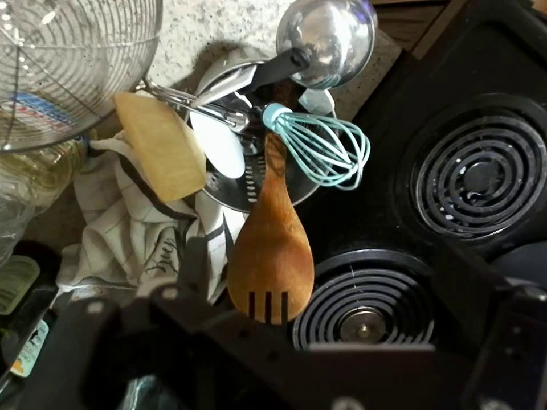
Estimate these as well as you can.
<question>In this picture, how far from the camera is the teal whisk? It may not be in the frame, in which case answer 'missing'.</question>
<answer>roughly 29.6 centimeters</answer>
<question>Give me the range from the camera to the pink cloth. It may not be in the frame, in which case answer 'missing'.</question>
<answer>missing</answer>
